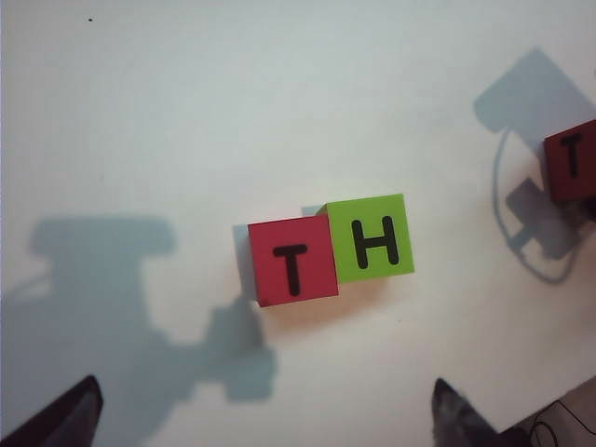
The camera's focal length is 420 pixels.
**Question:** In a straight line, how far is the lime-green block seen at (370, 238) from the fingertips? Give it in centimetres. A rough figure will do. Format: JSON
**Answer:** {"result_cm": 18}

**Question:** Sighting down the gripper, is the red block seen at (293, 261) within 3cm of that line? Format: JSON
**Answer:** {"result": false}

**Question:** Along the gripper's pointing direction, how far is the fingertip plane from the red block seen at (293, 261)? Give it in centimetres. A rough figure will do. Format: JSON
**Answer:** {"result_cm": 15}

